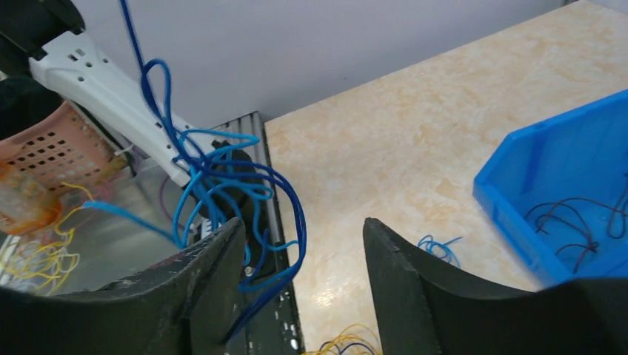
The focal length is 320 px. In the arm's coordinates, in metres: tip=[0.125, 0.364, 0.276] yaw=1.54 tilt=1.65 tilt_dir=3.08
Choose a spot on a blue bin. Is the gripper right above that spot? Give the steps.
Blue bin: at (559, 160)
Spot straight below the gripper: below the image
Gap right in the image ≈ 0.249 m
Gap up in the image ≈ 0.185 m
Image right, in the arm's axes = (cos(yaw), sin(yaw)) = (cos(1.54), sin(1.54)) = (0.031, 1.000)
Image up, in the arm's axes = (-sin(yaw), cos(yaw)) = (-1.000, 0.031)
Move = gap right × image right + gap up × image up = 0.249 × (0.031, 1.000) + 0.185 × (-1.000, 0.031) = (-0.177, 0.255) m
Target = tip + move = (0.125, 0.364) + (-0.177, 0.255) = (-0.052, 0.619) m
Distance to move = √((-0.177)² + 0.255²) = 0.310 m
Lined up (within 0.02 m)? 0.310 ≥ 0.02, so no
